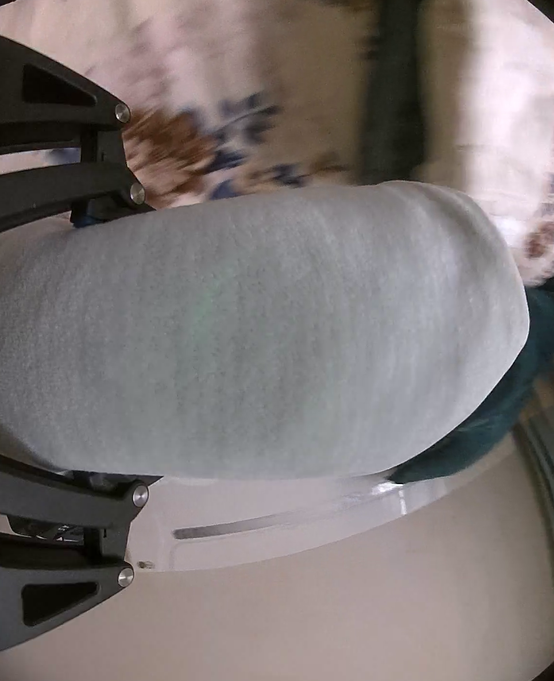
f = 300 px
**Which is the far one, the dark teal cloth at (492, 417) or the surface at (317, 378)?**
The dark teal cloth at (492, 417)

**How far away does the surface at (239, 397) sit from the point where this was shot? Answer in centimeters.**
6.4 cm

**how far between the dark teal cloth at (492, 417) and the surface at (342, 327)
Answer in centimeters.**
85.7 cm

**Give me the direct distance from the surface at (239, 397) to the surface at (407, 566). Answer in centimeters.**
112.2 cm

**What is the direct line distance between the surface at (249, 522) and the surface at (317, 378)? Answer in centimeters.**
92.9 cm

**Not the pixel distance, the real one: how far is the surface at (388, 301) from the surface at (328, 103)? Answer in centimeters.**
30.5 cm

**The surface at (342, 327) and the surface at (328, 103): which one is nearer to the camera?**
The surface at (342, 327)

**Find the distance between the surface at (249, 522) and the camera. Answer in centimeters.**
79.3 cm

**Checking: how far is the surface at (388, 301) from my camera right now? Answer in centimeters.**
6.5 cm

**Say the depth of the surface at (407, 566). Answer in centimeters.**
72.1 cm

